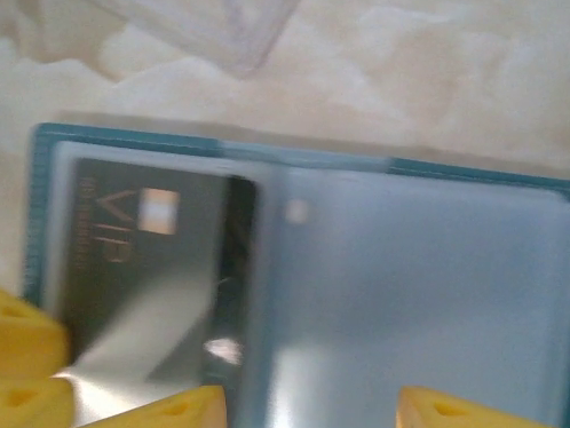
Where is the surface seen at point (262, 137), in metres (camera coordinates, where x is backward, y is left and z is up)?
(-0.126, 0.006, 0.021)

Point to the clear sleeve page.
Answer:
(424,292)

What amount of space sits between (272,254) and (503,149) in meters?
0.063

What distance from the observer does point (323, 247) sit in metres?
0.109

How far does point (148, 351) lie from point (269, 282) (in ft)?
0.121

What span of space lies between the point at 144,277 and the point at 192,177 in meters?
0.028

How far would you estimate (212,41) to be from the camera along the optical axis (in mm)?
132

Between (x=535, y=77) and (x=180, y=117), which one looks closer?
(x=535, y=77)

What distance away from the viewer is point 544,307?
0.324 feet

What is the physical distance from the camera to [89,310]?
12.1 centimetres

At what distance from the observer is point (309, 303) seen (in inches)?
4.28

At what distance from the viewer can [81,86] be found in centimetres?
14.1

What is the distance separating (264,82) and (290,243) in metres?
0.047

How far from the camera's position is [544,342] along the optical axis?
0.323ft

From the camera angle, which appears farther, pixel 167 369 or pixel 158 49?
pixel 158 49

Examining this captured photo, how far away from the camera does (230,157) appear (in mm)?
128

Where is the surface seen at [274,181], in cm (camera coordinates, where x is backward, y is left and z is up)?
(-11.0, 0.3, 0.8)

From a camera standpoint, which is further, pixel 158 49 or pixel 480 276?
pixel 158 49
